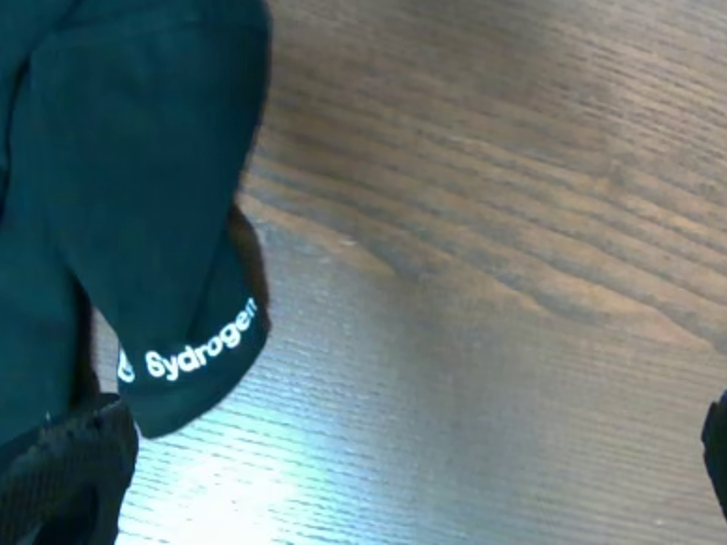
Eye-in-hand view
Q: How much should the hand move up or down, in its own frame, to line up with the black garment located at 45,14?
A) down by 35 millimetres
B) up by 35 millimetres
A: B
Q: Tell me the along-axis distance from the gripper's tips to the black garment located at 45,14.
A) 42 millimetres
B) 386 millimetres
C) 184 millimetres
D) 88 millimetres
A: C
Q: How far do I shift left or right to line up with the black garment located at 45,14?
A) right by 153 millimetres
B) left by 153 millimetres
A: B
